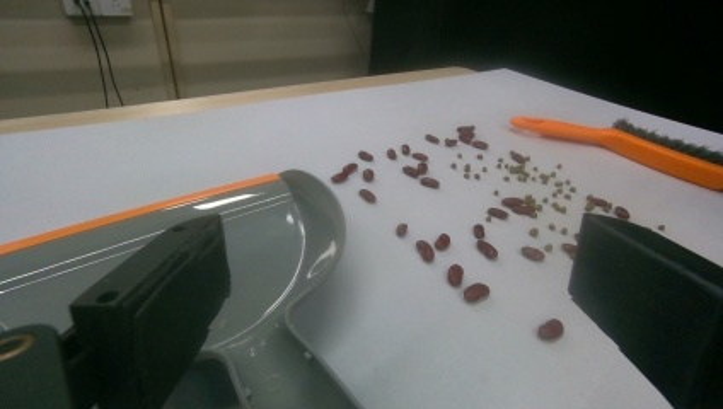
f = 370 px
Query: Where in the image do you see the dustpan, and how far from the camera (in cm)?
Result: column 263, row 251, 21.9 cm
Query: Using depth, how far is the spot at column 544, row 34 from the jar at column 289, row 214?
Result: not in frame
